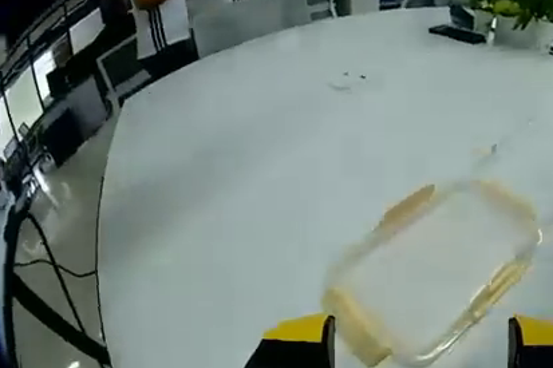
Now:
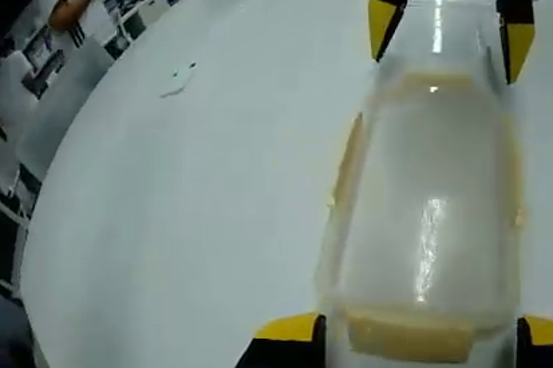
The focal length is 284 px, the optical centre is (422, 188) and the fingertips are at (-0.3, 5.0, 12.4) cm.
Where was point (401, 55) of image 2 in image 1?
[500, 161]
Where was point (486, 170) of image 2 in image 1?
[487, 272]
